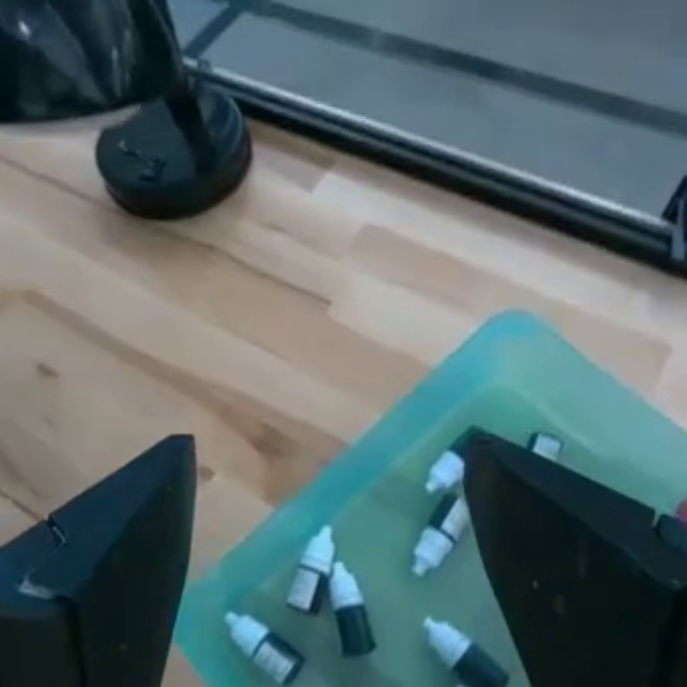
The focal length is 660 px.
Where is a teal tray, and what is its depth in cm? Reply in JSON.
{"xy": [519, 388], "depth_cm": 41.5}
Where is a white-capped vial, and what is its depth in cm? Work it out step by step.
Position in the image: (274, 655)
Edge pixels: (226, 618), (297, 674)
Apparent span = sqrt((297 - 226)^2 + (674 - 618)^2) = 90 px
Real span: about 5.0 cm
Depth = focal length * real span / apparent span = 660 * 5.0 / 90 = 36.7 cm
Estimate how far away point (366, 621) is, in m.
0.358
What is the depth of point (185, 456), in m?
0.096
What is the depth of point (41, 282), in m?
0.517
